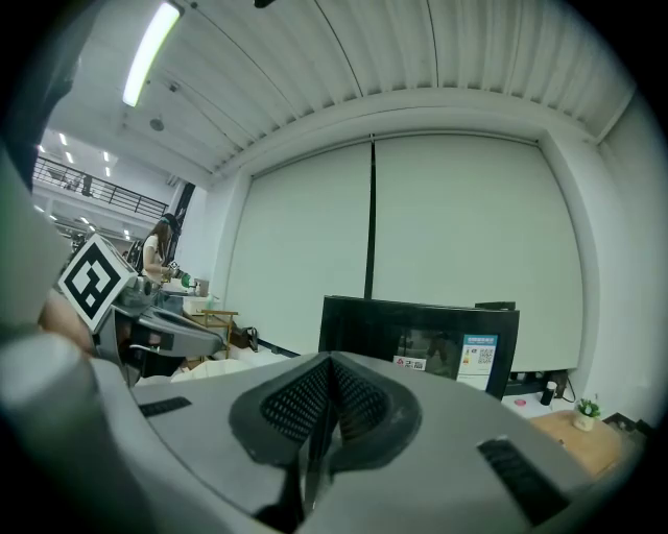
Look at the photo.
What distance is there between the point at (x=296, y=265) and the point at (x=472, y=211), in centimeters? 143.5 cm
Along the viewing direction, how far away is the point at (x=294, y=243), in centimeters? 138.6 cm
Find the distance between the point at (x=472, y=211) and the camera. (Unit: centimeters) 86.2 cm
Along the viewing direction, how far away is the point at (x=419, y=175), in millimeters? 1046 mm
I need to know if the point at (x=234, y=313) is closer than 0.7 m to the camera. nope
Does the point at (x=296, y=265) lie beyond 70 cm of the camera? yep
